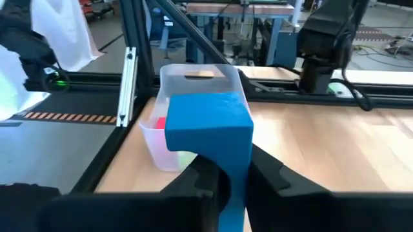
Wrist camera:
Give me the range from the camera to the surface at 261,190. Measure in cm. Its depth is about 6.9 centimeters.
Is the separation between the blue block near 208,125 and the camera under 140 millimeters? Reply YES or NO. YES.
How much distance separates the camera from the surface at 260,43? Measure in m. It's about 2.328 meters away.
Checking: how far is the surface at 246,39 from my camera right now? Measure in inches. Maybe 107.0 inches.
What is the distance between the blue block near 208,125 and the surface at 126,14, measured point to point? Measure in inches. My estimate is 14.4 inches.
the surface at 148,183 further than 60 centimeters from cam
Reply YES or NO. NO.
